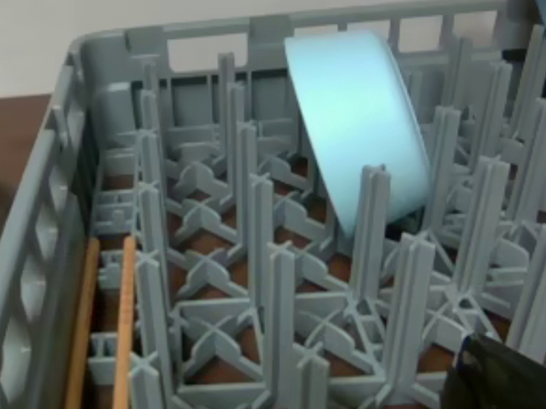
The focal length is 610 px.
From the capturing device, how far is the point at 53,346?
10.15 inches

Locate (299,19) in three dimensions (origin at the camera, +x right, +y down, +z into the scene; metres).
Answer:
(0.018, -0.140, 0.468)

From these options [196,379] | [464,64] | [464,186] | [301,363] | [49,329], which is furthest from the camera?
[464,64]

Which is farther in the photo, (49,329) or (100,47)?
(100,47)

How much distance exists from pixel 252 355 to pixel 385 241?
0.09 metres

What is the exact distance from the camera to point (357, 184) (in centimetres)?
31.3

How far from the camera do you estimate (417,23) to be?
1.696ft

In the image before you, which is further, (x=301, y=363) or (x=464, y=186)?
(x=464, y=186)

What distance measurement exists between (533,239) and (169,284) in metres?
0.21

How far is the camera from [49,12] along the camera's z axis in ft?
1.74

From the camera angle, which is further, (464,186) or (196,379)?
(464,186)

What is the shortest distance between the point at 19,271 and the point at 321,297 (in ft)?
0.54

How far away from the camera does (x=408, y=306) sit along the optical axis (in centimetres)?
26.7

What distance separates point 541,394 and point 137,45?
413 millimetres

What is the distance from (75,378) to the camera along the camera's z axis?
27.4cm

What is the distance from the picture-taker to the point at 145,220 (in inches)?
11.23

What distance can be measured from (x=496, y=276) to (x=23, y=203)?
0.25 metres

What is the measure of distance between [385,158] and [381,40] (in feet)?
0.23

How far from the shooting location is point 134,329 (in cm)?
31.1

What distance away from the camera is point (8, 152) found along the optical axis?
0.48 m

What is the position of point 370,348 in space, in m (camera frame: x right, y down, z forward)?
(0.043, 0.067, 0.306)

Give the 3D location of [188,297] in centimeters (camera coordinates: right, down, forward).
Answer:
(-4.7, 5.1, 33.6)

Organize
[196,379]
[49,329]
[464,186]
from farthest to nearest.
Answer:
1. [464,186]
2. [196,379]
3. [49,329]
